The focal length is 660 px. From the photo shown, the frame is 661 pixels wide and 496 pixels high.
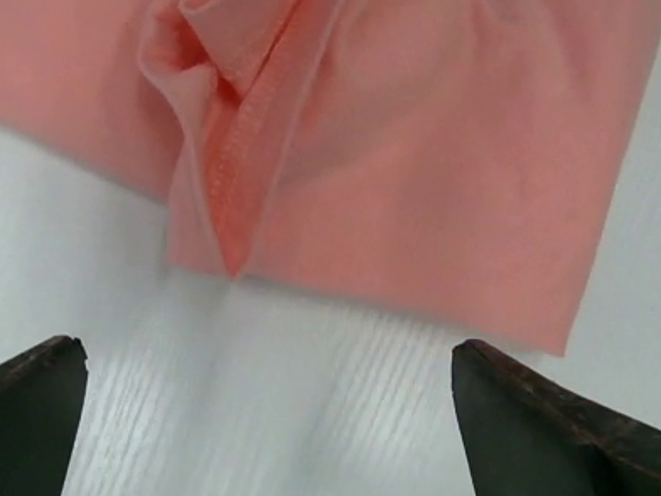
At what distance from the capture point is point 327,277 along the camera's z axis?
9.70 inches

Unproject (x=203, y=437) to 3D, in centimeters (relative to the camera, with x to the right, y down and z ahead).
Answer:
(-4.8, 7.1, 24.4)

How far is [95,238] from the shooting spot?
0.759 feet

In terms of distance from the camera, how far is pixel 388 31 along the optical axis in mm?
239

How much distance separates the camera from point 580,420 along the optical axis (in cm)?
9.4

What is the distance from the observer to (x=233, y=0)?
0.213 meters

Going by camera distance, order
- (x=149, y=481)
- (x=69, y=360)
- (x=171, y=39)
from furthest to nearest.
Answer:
(x=149, y=481) > (x=171, y=39) > (x=69, y=360)

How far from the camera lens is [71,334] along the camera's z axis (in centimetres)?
23.2

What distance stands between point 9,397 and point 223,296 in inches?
5.37

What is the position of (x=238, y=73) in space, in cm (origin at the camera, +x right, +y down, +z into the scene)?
(-3.1, -5.8, 22.1)

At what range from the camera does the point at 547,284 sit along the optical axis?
0.852 feet

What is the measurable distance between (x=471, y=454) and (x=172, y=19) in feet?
0.544

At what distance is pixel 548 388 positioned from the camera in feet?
0.355

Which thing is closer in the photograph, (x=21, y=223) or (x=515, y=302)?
(x=21, y=223)

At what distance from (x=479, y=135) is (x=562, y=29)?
0.050 meters

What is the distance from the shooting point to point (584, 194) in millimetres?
259

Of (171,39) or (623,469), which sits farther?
(171,39)

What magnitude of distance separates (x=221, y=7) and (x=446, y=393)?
0.539ft

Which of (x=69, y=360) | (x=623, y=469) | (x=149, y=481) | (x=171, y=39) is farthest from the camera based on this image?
(x=149, y=481)

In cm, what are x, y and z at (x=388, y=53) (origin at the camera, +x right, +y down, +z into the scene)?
(2.0, -6.9, 23.9)

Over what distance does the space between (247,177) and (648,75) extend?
16.1 centimetres

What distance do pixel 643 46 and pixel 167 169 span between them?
7.31 inches
